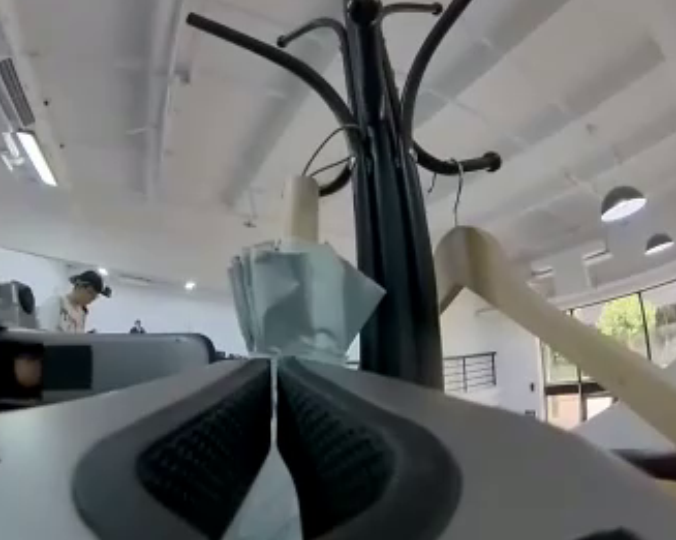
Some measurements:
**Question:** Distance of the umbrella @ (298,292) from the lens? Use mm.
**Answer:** About 162 mm from the camera.

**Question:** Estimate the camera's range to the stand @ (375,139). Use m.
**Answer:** It's 0.237 m away.

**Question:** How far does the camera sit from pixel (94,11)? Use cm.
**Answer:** 132.9 cm, roughly.

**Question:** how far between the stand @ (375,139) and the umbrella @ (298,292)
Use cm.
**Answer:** Roughly 14.7 cm in a straight line.

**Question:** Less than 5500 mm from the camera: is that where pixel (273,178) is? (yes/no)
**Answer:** yes

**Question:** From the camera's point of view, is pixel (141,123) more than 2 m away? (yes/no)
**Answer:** yes

